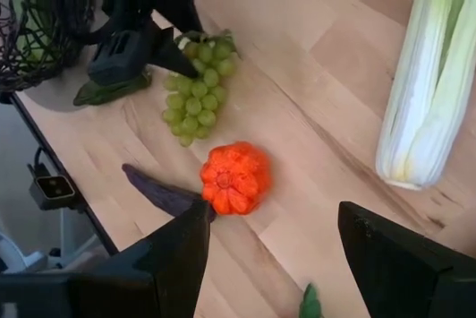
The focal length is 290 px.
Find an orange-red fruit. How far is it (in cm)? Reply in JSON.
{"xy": [233, 176], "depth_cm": 28.8}
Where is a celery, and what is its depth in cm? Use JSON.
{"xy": [432, 89], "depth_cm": 22.7}
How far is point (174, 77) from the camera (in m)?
0.324
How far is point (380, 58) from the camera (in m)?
0.281
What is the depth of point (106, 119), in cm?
43.3
